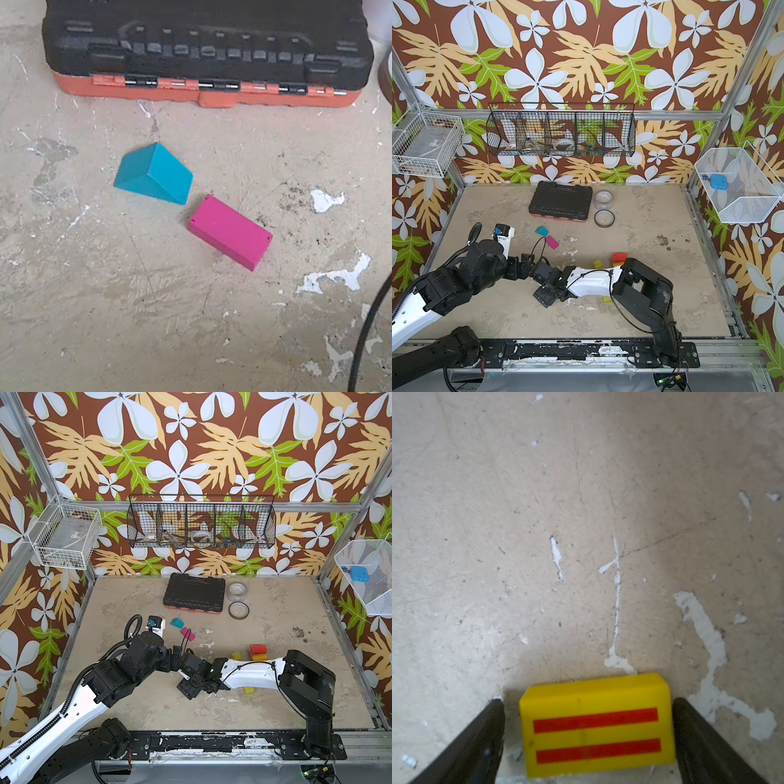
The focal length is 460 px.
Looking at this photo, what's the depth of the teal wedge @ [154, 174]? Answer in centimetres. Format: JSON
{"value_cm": 36.2}

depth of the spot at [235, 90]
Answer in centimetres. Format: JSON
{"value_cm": 40.3}

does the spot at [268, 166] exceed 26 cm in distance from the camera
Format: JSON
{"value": true}

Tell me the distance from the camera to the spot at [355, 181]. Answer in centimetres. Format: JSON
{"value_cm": 39.9}

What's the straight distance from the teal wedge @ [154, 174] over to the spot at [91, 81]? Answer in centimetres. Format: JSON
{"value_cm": 9.5}

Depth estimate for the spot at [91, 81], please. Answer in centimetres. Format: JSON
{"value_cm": 40.5}

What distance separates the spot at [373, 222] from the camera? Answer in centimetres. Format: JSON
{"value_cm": 37.8}

